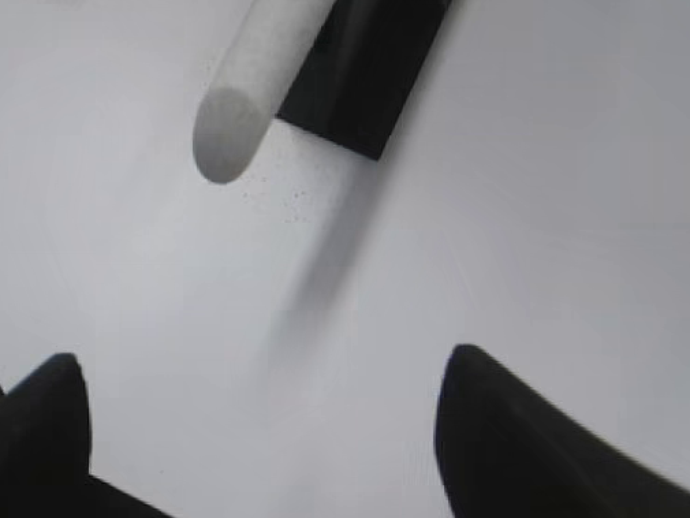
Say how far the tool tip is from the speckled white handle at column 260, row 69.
approx. 91 mm
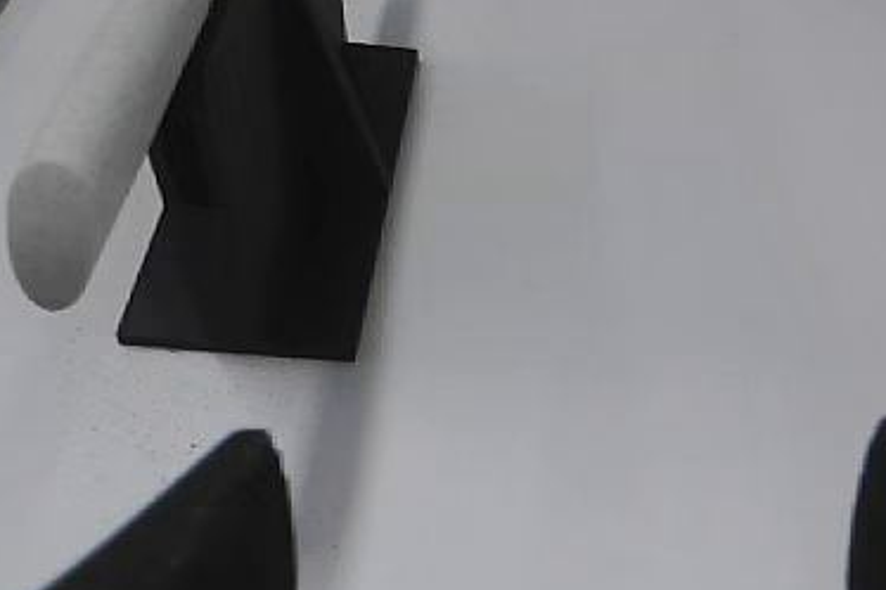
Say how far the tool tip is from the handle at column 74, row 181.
approx. 168 mm
